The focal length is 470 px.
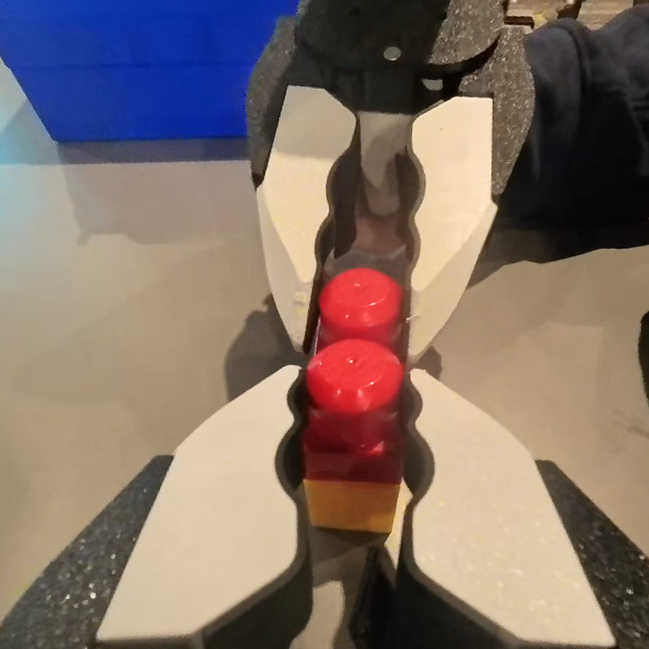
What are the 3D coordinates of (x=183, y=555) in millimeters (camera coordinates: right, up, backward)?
(-22, -37, -69)

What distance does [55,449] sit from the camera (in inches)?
7.94

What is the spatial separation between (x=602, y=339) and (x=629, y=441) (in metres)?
0.063

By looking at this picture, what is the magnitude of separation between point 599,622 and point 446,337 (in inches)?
7.51

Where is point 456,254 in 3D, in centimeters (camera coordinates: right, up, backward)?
(4.1, 2.0, -14.9)

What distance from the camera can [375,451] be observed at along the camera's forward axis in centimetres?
12.8

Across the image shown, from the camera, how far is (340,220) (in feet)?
0.668

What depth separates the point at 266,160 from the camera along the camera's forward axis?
17.1 centimetres

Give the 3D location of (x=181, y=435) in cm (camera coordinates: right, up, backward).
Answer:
(-6.2, -5.1, -20.4)

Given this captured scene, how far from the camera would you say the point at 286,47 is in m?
0.190

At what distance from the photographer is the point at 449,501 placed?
7.9 centimetres

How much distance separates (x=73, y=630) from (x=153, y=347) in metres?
0.194

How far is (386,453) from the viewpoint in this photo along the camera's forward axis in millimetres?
128

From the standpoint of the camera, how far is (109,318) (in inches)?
10.26

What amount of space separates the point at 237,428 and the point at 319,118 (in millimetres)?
119

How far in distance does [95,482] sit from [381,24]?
20.2cm

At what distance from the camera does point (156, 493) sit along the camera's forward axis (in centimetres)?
8.3
